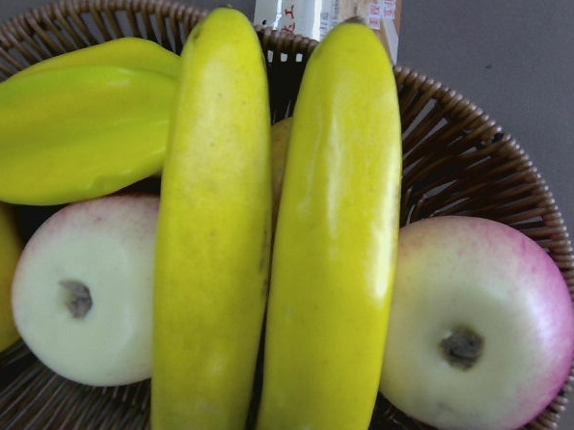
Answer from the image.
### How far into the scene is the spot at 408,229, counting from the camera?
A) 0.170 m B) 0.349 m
A

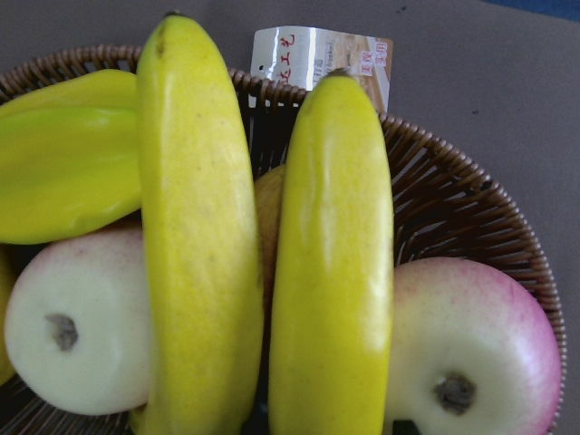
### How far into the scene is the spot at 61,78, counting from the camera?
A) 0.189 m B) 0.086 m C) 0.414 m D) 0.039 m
A

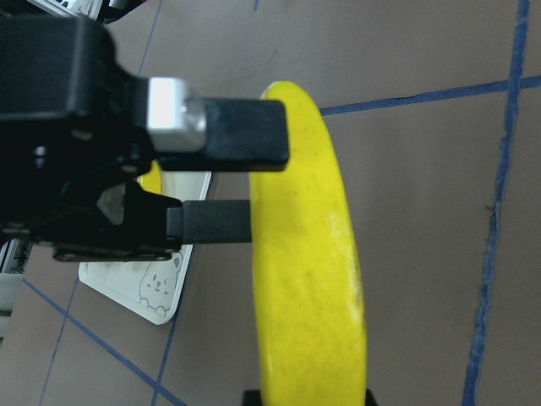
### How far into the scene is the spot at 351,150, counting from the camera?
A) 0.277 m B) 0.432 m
B

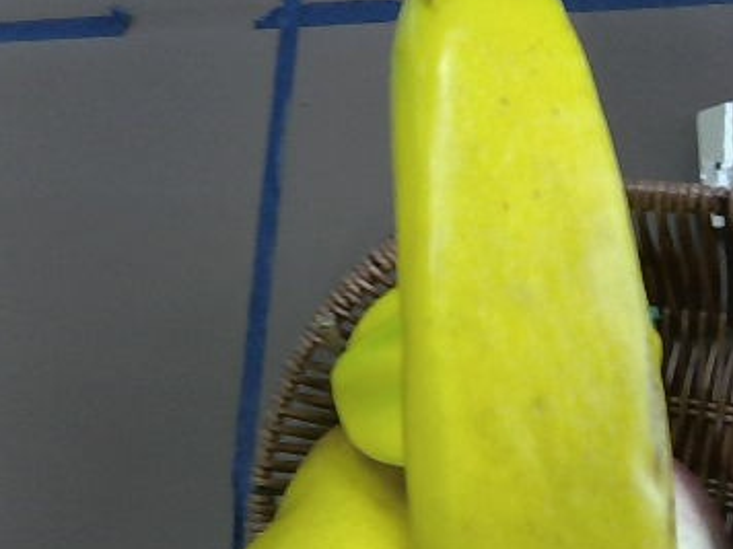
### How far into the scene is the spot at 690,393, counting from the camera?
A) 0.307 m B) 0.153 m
A

